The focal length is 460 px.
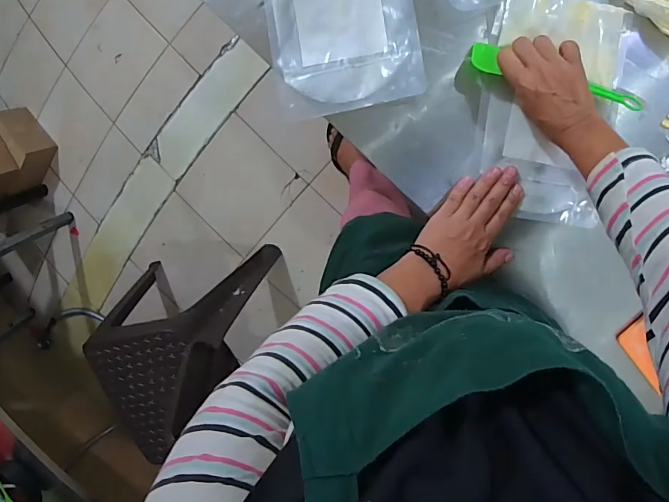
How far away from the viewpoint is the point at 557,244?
1.601ft

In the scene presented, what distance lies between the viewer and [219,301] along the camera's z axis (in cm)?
109.0

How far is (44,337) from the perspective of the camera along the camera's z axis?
1.609 metres

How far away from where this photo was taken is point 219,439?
0.260 meters

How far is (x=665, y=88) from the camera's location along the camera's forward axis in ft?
1.329

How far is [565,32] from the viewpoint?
39.0 cm

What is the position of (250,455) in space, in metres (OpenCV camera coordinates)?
(-0.055, 0.118, 0.249)

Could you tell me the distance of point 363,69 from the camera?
448 mm

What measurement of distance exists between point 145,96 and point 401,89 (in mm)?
1014

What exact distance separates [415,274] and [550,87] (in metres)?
0.221

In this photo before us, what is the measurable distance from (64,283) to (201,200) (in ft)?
2.206

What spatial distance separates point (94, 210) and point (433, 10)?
127.2 centimetres

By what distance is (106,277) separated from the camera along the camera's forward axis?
1.399 metres

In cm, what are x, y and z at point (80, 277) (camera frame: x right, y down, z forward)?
(-88.6, 9.7, 140.3)

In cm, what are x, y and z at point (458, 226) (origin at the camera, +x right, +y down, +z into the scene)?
(12.8, -2.5, 46.1)

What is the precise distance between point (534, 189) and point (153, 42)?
3.733 feet

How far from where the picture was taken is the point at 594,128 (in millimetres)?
362

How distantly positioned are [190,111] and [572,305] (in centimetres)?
108.8
